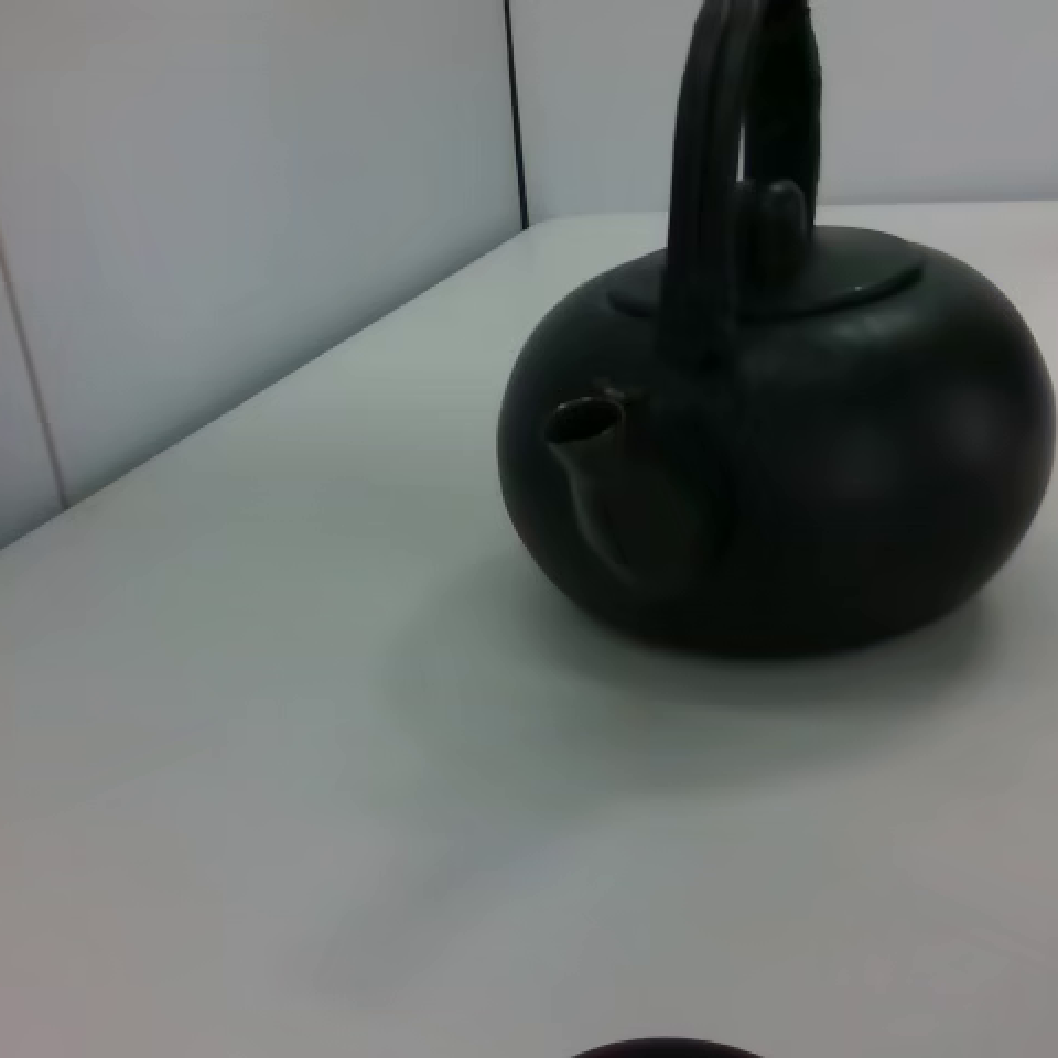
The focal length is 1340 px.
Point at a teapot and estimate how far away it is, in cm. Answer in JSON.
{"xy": [810, 472], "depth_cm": 29.5}
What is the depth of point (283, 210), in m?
0.621
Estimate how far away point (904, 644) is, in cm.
33.6
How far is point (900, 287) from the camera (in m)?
0.310
